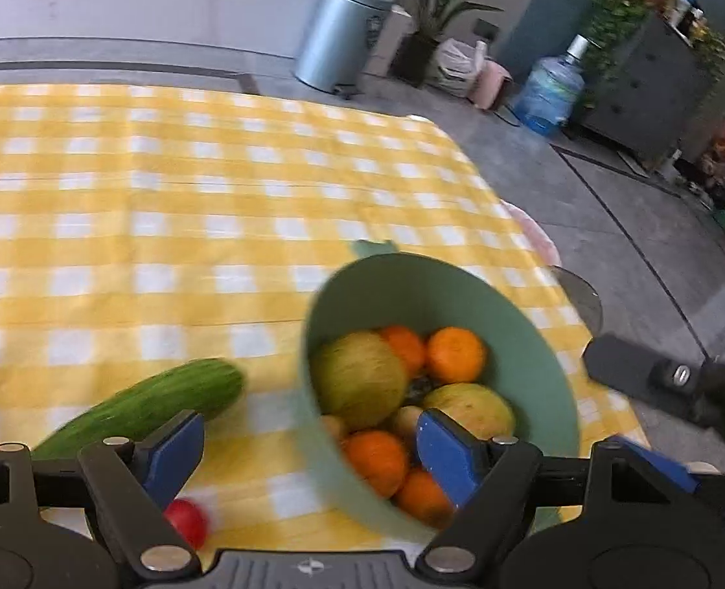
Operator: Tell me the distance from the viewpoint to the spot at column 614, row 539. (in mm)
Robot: approximately 61 millimetres
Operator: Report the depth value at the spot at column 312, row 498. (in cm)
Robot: approximately 27.2 centimetres
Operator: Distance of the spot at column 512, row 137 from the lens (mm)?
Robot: approximately 2104 millimetres
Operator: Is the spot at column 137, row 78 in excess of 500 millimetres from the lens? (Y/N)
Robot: Y
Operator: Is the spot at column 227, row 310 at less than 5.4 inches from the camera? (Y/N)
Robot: N
